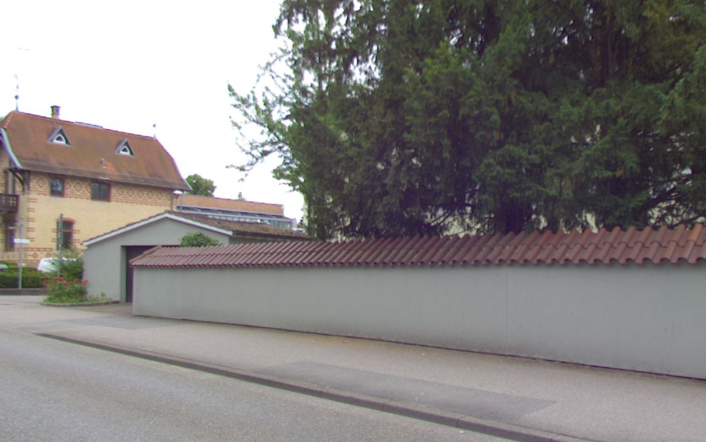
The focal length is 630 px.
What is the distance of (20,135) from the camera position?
45.5 metres

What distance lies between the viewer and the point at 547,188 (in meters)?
9.40

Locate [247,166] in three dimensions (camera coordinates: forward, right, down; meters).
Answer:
(23.44, -3.74, -1.90)

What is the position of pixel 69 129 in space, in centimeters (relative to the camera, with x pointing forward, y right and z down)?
(4887, -2049, -644)

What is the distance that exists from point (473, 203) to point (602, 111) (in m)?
3.85

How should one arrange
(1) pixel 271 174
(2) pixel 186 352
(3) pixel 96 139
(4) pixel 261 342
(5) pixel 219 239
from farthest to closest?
(3) pixel 96 139 → (1) pixel 271 174 → (5) pixel 219 239 → (4) pixel 261 342 → (2) pixel 186 352

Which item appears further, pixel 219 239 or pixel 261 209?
pixel 261 209

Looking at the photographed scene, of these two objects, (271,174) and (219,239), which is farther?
(271,174)

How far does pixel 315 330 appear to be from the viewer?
12.2 meters

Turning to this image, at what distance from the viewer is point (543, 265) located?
28.3 feet

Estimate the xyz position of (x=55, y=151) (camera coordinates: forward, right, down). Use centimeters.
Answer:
(4674, -2052, -463)

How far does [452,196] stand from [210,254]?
713 centimetres

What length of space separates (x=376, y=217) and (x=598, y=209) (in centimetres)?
475

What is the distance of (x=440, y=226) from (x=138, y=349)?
6.21 m

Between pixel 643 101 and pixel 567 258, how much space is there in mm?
2837

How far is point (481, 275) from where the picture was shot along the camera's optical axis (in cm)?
937

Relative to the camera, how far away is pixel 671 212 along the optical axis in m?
11.8

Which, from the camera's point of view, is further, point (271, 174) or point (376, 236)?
point (271, 174)

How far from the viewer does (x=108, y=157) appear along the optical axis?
4972 cm

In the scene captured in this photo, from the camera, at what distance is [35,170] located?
1728 inches

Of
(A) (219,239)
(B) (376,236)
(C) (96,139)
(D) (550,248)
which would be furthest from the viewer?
(C) (96,139)

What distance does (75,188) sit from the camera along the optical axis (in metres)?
46.1

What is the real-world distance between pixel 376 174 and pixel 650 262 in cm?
522
